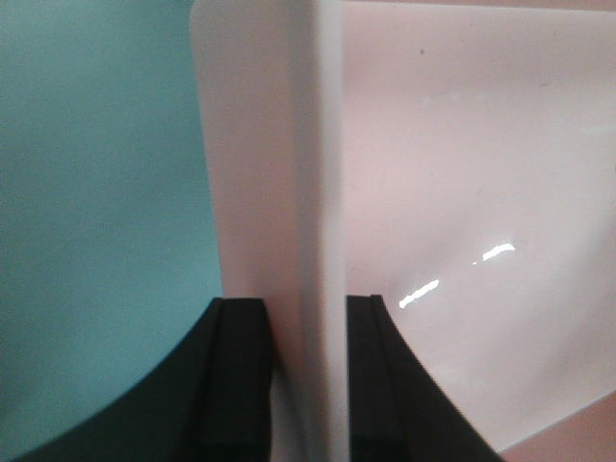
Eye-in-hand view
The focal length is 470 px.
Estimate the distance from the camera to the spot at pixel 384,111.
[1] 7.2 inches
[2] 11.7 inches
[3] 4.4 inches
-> 1
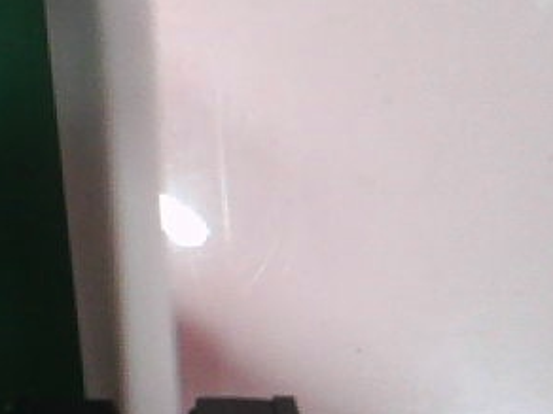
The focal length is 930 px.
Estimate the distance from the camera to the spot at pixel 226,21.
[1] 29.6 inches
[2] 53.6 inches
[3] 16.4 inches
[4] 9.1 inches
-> 4
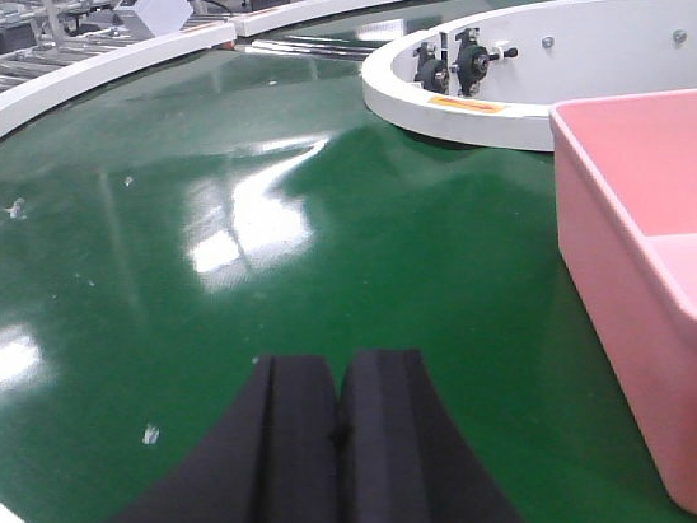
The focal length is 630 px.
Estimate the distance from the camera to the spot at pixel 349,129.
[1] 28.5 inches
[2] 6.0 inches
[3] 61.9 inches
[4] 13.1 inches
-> 1
